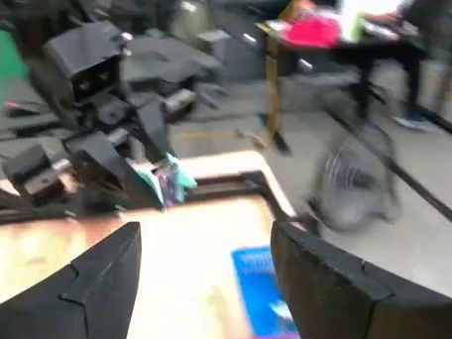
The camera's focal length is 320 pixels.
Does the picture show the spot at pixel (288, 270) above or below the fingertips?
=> Below
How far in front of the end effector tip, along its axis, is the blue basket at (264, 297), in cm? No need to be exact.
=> 31 cm
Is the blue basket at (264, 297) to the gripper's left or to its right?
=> Right
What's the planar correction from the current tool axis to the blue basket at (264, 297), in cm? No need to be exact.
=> Right: 12 cm, down: 30 cm
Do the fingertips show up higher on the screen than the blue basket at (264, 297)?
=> Yes
